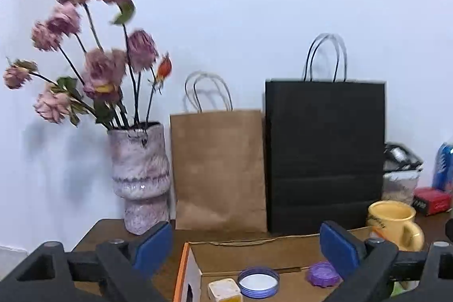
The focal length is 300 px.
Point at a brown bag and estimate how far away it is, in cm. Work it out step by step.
Position in the image: (216, 148)
Opposite edges: (214, 74), (220, 230)
Size in the image = √((220 − 214)² + (230 − 74)²) = 156 px
Actual size ≈ 34.8 cm
Distance = focal length × actual size ÷ size in the image = 300 × 34.8 ÷ 156 = 66.9 cm
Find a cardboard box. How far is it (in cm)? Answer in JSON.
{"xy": [205, 263], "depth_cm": 46.9}
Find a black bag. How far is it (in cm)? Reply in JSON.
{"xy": [325, 128], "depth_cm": 58.5}
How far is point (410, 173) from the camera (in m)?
0.61
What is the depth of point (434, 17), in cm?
63.6
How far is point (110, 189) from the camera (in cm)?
70.9
